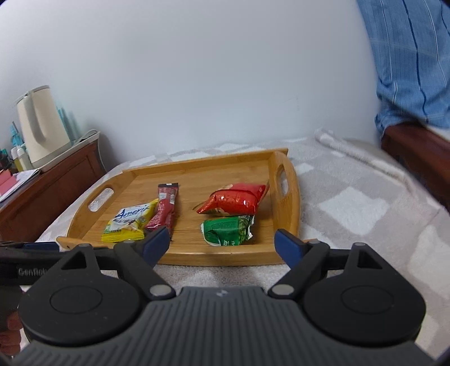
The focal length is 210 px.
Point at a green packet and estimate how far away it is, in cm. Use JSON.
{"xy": [228, 229], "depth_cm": 21.7}
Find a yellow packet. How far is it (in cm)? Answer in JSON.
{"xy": [129, 224], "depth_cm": 25.5}
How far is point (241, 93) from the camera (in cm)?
56.6
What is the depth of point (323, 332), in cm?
3.8
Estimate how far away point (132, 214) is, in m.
0.288
